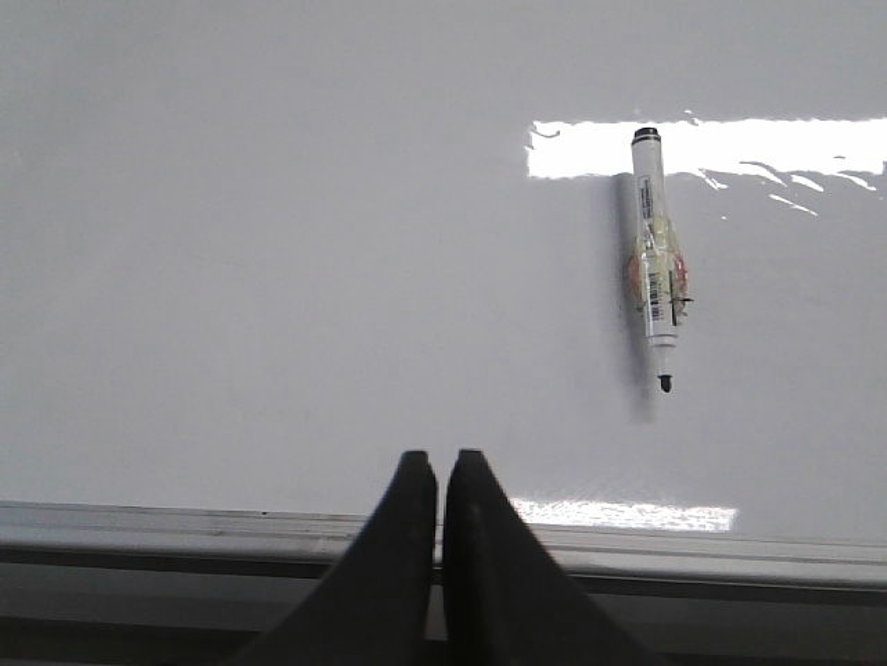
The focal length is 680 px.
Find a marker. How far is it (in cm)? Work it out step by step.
Pixel: (657, 271)
Opposite edges: (632, 140), (673, 352)
Apparent span = √((673 − 632)² + (352 − 140)²) = 216 px
Actual span ≈ 11.6 cm
Distance = focal length × actual span / apparent span = 680 × 11.6 / 216 = 36.5 cm
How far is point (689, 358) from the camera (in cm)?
34.5
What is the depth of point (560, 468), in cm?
32.8
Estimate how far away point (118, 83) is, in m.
0.40
